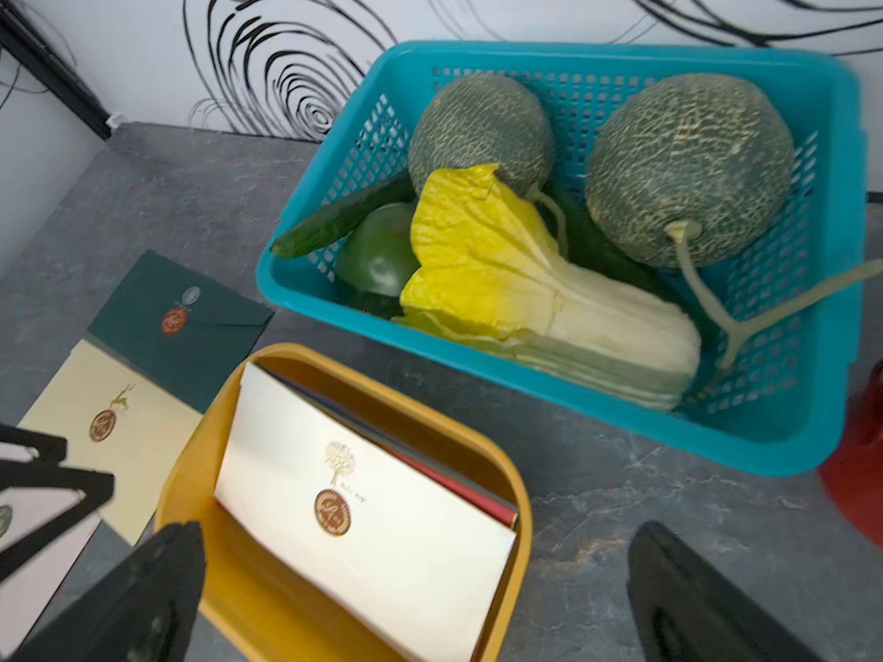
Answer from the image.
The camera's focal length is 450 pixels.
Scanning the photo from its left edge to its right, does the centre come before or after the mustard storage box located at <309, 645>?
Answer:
After
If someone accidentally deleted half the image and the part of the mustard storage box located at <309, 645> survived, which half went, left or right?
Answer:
Right
